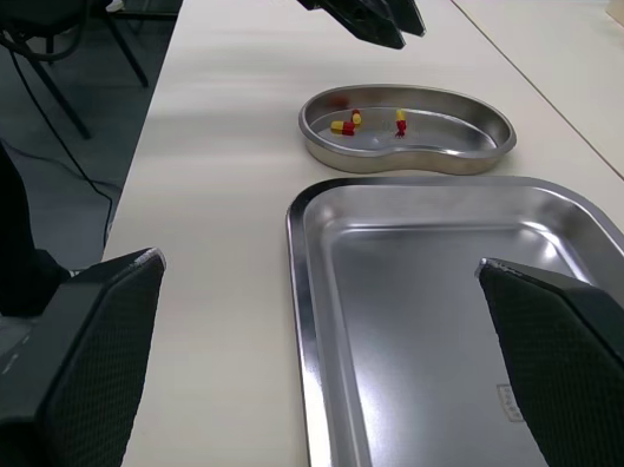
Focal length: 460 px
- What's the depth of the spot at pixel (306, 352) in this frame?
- About 0.215 meters.
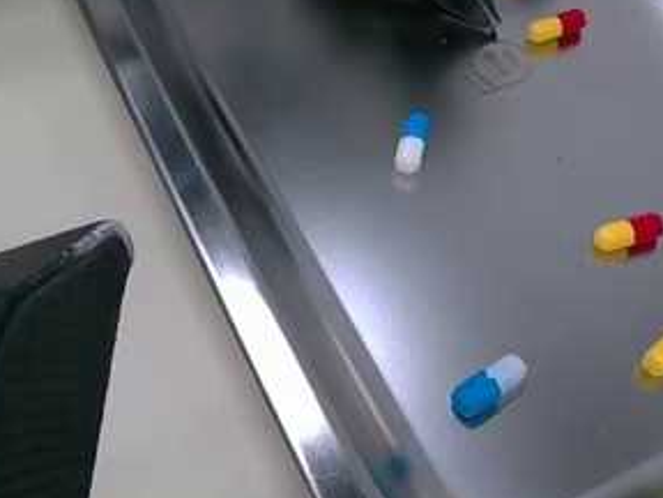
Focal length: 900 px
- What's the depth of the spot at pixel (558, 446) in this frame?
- About 0.209 meters.
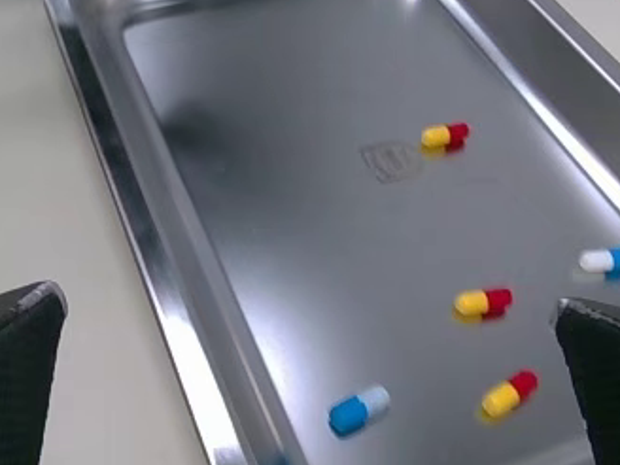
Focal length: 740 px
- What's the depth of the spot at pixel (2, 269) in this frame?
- About 0.249 meters.
